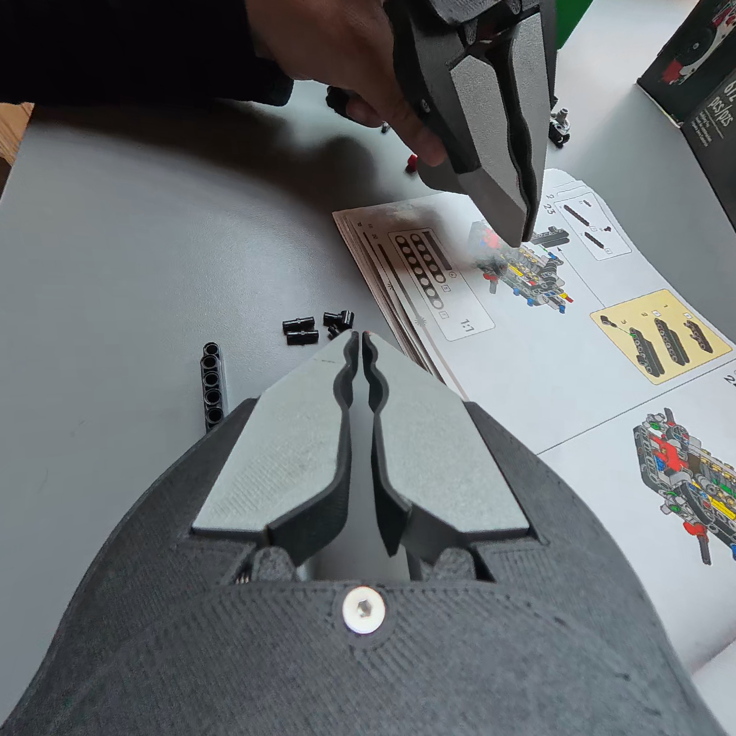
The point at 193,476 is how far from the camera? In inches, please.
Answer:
3 inches
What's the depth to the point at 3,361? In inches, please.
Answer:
6 inches
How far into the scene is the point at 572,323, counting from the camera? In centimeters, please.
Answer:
21 centimeters
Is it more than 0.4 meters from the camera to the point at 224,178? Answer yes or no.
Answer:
no
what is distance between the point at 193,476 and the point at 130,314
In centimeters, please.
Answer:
13 centimeters
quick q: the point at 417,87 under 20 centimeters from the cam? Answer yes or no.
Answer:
yes
